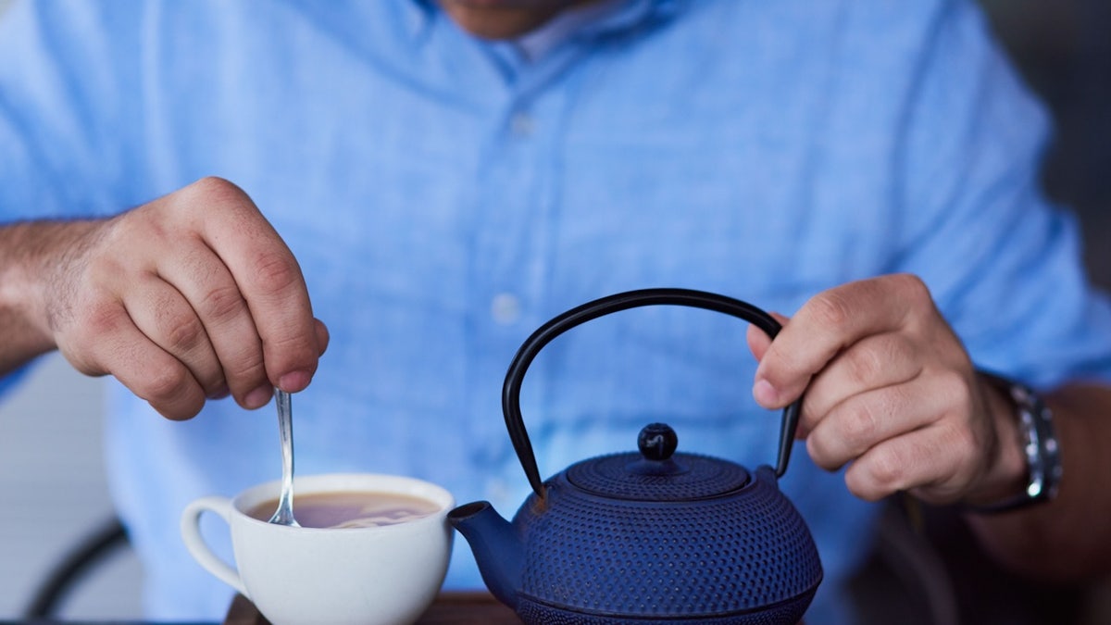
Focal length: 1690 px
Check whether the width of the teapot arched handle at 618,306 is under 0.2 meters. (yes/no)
yes
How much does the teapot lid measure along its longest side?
0.077 meters
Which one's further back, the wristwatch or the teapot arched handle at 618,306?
the wristwatch
